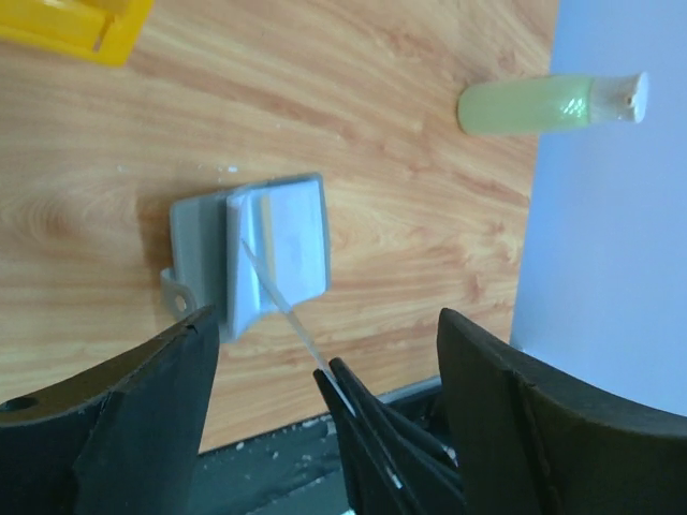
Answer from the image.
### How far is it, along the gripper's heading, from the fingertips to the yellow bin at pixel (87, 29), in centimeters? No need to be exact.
14 cm.

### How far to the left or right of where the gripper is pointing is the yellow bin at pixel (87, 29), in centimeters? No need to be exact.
Left 11 cm.

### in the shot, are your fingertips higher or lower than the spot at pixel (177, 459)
Higher.

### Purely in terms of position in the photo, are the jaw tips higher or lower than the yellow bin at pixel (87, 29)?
Lower.

